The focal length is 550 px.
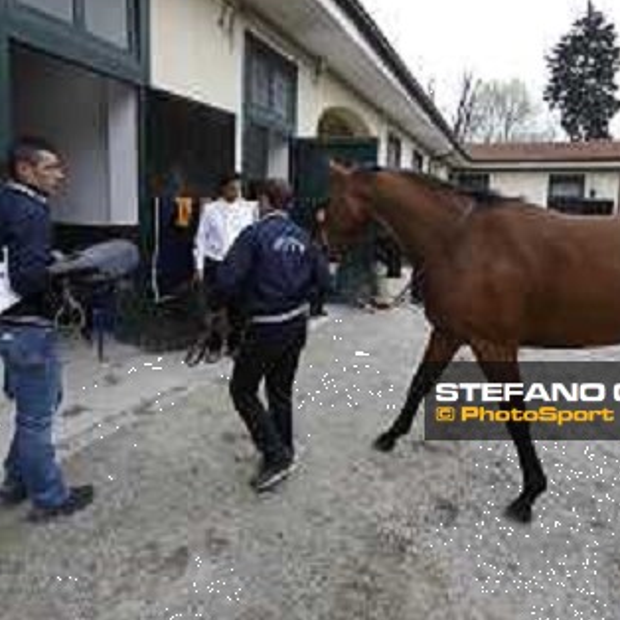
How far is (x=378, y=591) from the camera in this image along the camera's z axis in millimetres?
2086

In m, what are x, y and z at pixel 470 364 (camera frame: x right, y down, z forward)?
(1.34, 0.44, 4.58)

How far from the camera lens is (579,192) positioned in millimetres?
20818

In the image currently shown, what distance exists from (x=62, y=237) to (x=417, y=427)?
3.67 m

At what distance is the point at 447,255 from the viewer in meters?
2.79

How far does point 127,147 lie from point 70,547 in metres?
3.24

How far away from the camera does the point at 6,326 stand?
214 centimetres

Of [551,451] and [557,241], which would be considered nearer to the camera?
[557,241]

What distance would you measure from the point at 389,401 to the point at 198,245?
216 centimetres

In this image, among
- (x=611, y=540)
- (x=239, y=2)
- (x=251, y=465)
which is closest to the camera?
(x=611, y=540)

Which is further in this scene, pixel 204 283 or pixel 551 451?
pixel 204 283

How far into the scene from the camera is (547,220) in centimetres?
272

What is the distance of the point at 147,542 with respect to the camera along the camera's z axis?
91.0 inches

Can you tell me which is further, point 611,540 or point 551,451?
point 551,451

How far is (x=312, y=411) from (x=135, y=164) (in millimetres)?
2492

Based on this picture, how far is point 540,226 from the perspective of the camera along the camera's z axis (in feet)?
8.85

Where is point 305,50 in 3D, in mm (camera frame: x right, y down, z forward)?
(-69, -3574, 7326)

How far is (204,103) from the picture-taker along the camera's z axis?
16.6 ft

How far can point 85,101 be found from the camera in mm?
4821

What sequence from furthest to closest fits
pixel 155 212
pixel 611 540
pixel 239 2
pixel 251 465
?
pixel 239 2 > pixel 155 212 > pixel 251 465 > pixel 611 540

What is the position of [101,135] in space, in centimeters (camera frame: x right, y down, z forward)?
(-182, -153, 468)

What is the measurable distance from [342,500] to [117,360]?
253 centimetres

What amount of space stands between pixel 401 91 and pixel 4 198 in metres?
8.60
